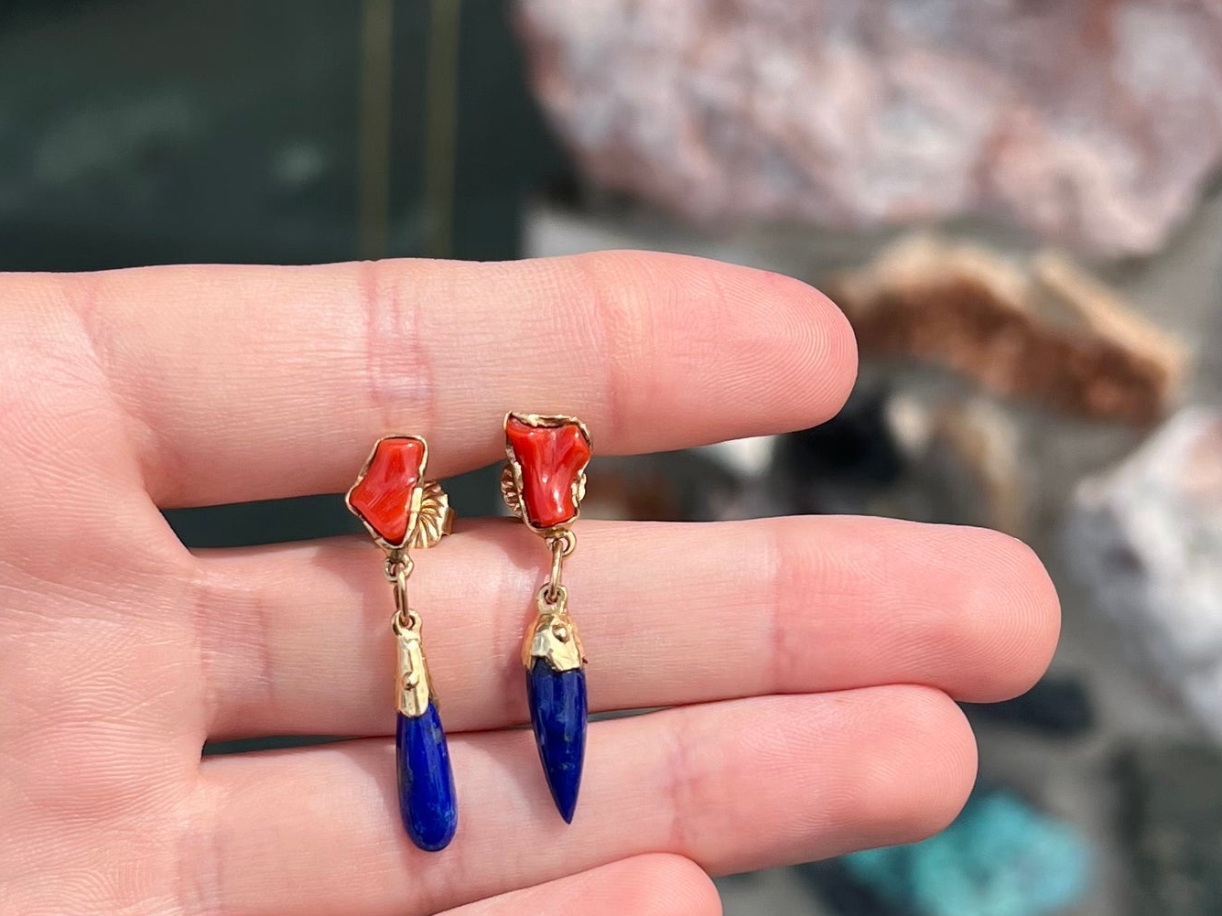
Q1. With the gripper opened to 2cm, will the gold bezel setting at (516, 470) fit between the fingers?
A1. yes

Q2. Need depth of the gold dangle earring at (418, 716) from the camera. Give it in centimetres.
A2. 22.2

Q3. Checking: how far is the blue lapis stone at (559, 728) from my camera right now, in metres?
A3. 0.221

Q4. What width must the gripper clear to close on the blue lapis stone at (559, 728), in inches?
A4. 0.2

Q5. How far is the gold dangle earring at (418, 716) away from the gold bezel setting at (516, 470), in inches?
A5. 0.9

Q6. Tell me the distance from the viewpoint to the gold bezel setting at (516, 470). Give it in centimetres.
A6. 22.0

